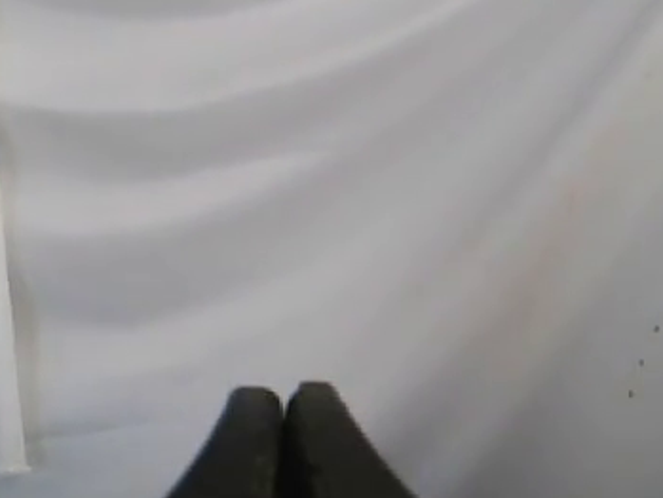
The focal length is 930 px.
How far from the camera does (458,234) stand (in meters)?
0.836

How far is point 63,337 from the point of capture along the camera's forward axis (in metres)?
0.849

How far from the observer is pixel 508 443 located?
87.9cm

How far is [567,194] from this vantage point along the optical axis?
2.733 ft

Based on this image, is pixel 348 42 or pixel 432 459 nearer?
pixel 348 42

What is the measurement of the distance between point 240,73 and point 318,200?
0.130 metres

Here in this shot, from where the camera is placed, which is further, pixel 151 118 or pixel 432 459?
pixel 432 459

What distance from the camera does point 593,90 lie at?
81.9cm

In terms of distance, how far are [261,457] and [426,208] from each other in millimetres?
742

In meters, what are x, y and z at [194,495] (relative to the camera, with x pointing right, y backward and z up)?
(-0.013, -0.086, -0.023)

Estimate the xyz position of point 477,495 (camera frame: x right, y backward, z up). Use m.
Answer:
(0.136, -0.889, -0.230)

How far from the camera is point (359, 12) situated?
0.789m

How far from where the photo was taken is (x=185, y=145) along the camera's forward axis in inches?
31.75

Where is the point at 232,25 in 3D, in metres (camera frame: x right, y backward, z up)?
(-0.084, -0.787, 0.189)

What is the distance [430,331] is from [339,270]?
0.100 metres

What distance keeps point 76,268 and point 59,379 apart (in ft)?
0.354

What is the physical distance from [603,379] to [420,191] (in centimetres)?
24.2

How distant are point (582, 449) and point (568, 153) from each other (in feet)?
0.904

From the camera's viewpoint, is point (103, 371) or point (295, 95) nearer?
point (295, 95)

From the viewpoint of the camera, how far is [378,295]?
0.845 meters

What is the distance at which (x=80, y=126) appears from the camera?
2.611ft
